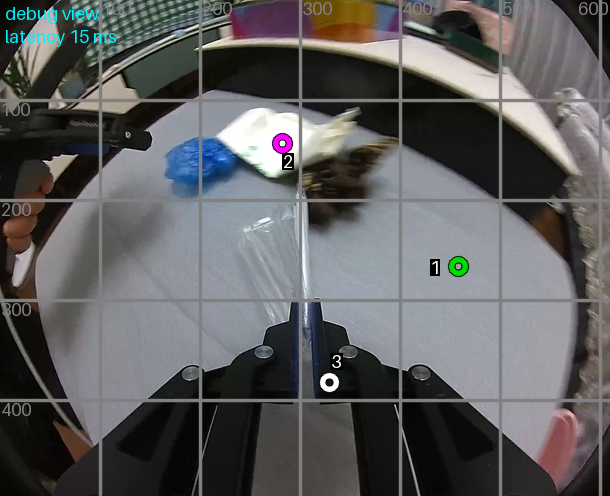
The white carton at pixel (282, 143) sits 8.9 inches from the camera.
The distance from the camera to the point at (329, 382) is 2.6 inches.
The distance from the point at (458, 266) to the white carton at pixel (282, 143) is 8.1 inches.
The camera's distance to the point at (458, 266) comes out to 6.6 inches.
